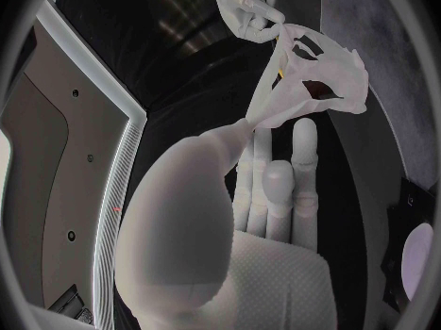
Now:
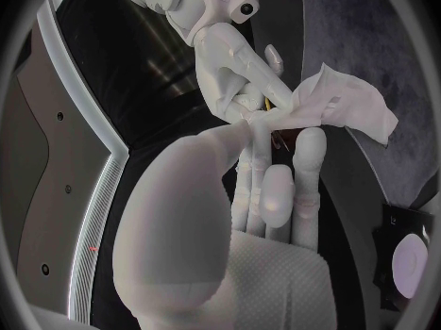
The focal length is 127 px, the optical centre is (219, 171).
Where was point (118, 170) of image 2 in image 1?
[137, 133]
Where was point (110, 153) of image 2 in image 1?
[128, 118]
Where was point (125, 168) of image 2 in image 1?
[143, 131]
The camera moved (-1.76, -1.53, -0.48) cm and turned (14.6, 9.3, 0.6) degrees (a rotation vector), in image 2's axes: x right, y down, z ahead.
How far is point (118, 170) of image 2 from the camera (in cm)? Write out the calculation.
Match in image 1: (137, 133)
Lens distortion: too large to triangulate
Depth by eye ≈ 88.4 cm
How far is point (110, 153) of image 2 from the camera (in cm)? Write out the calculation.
Match in image 1: (128, 118)
Lens distortion: too large to triangulate
Depth by eye ≈ 85.0 cm
